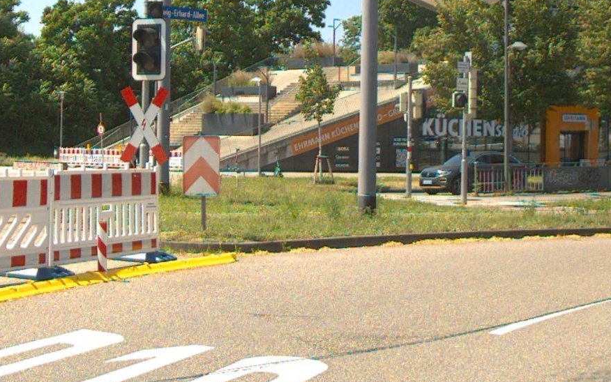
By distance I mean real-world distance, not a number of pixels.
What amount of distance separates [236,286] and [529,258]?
5.65m

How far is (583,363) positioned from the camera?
8453 millimetres

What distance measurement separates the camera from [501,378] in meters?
7.66

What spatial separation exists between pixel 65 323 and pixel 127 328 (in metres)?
0.53

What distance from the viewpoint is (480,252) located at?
52.8 ft

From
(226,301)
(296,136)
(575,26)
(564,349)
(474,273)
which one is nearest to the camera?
(564,349)

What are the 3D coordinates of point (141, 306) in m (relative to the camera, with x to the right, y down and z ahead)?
(-1.46, 0.98, 10.01)

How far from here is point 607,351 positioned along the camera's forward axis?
9.02m

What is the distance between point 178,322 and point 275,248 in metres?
5.77

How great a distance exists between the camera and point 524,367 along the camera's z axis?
27.0 feet

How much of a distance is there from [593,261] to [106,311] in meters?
8.44

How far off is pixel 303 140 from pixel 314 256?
47.7 meters

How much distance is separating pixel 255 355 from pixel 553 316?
150 inches

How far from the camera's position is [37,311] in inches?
371

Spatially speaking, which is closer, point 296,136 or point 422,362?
point 422,362

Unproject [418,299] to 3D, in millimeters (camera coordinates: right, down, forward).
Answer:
(1115, 1017, 11410)

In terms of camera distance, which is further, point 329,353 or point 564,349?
point 564,349

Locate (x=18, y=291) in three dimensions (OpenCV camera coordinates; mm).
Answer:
(-2604, 880, 10108)

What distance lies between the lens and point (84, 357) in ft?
24.7

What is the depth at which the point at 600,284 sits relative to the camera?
43.7 ft

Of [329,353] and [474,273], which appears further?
[474,273]

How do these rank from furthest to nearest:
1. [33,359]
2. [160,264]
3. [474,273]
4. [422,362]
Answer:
[474,273], [160,264], [422,362], [33,359]

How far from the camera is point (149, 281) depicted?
1154cm
